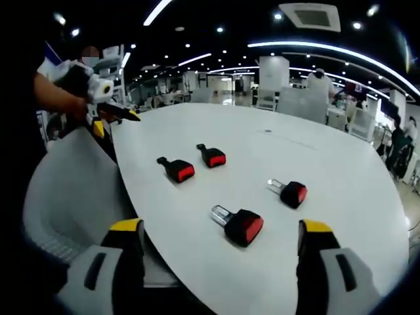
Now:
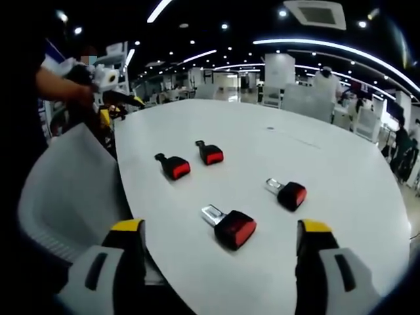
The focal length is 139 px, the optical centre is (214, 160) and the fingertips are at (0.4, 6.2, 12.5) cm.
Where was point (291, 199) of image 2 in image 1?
[293, 198]
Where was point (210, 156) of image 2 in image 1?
[213, 159]
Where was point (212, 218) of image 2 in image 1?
[221, 218]
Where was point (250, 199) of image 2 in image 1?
[254, 199]
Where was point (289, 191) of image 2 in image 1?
[291, 190]
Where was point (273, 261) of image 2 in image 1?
[281, 255]
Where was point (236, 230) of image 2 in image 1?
[246, 227]
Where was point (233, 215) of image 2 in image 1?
[242, 214]
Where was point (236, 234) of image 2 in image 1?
[246, 231]
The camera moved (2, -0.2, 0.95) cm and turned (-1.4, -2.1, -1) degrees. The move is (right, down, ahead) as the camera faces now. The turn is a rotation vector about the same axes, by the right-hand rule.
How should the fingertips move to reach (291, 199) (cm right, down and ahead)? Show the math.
In image 1: (293, 198)
Lens distortion: too large to triangulate
Estimated depth ≈ 21.1 cm
Right of the camera ≈ 13.4 cm
Down from the camera ≈ 6.9 cm
Offset = (right, down, depth) - fingertips = (13.4, 6.9, 21.1) - (0.4, 6.2, 12.5) = (13.0, 0.7, 8.6) cm
Is that point where the fingertips would close? no
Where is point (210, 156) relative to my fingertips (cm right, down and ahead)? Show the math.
In image 1: (213, 159)
Lens distortion: small
With the camera's turn undone = (213, 159) rotated by (1.4, 2.1, 1) degrees = (218, 156)
Shift in x = 218 - 210 = 8 px, too small to triangulate
Estimated depth ≈ 34.9 cm
Right of the camera = (x - centre x) · depth / focal length = (210 - 214) · 34.9 / 139 = -1.0 cm
Down from the camera = (y - centre y) · depth / focal length = (156 - 160) · 34.9 / 139 = -1.0 cm
Offset = (right, down, depth) - fingertips = (-1.0, -1.0, 34.9) - (0.4, 6.2, 12.5) = (-1.4, -7.2, 22.4) cm
Is that point where the fingertips would close? no
